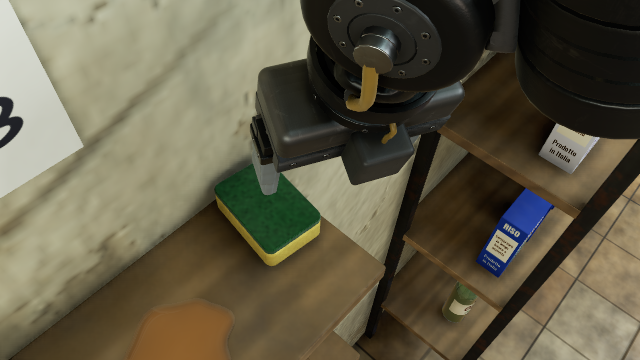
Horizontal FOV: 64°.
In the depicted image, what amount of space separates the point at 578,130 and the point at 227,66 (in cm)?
30.7

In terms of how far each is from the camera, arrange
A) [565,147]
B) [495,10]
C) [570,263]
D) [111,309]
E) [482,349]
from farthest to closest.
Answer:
1. [570,263]
2. [482,349]
3. [565,147]
4. [111,309]
5. [495,10]

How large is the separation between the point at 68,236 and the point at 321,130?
0.249 m

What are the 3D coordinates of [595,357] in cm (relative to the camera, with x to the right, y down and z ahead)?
(93.7, 60.4, 175.4)

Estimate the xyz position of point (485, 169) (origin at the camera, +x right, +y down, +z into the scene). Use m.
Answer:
(0.426, -0.027, 1.328)

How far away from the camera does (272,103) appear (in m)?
0.272

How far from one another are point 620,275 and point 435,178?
1.154 meters

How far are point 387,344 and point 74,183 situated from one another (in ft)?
5.063

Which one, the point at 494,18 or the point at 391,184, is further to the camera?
the point at 391,184

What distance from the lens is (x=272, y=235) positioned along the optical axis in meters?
0.473

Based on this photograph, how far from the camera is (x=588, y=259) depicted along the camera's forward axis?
6.495 feet

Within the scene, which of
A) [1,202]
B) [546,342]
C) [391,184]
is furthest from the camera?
[546,342]

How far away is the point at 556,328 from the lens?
5.941 ft

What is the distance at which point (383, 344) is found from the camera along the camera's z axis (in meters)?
1.756

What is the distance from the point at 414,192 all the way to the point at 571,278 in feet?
3.892

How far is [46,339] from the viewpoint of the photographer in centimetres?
44.2

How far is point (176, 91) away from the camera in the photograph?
0.403 m

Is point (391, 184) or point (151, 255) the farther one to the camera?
point (391, 184)

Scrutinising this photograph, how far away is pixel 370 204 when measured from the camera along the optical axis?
96.9cm

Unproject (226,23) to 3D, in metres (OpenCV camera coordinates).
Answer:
(-0.073, -0.122, 0.402)

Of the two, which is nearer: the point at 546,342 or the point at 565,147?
the point at 565,147

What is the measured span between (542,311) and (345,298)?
5.306 ft

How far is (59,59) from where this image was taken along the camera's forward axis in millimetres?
311
